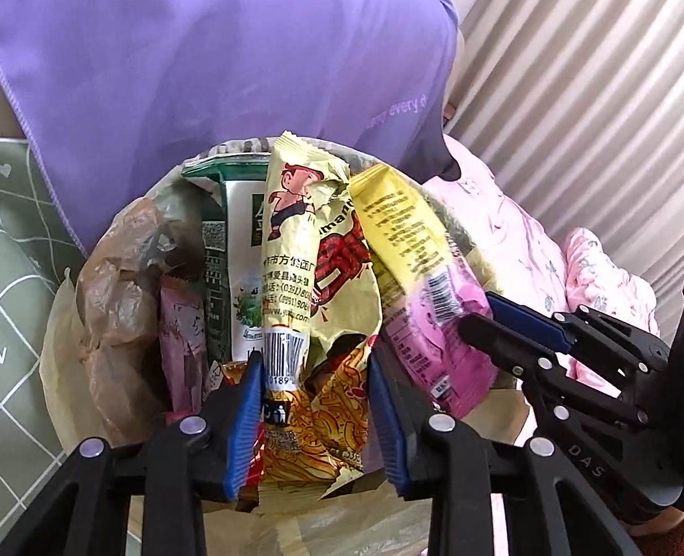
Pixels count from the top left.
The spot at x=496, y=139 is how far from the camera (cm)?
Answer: 165.6 cm.
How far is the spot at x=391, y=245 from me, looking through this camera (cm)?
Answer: 16.2 cm.
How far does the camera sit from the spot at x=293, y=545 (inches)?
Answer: 3.5 in.
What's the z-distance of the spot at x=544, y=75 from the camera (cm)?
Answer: 130.4 cm.
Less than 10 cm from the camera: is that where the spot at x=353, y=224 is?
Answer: No.
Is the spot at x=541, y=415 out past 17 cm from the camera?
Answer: No.
